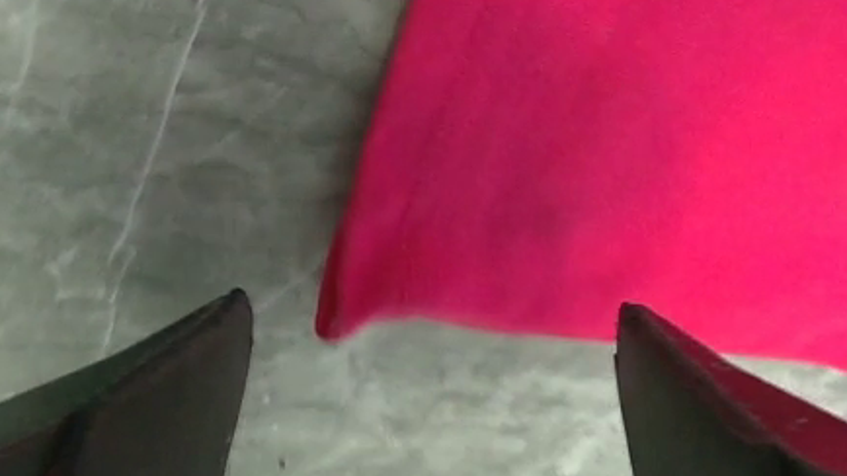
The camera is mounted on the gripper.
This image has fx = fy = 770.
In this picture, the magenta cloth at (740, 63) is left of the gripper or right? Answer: Right.
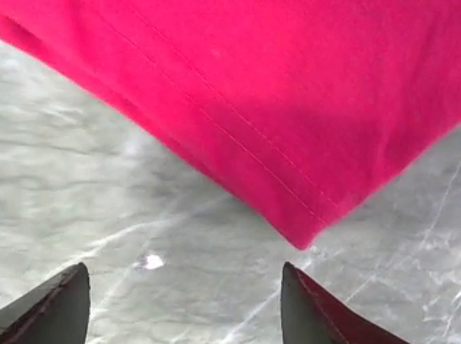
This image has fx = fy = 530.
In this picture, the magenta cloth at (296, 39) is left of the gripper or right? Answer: Right.
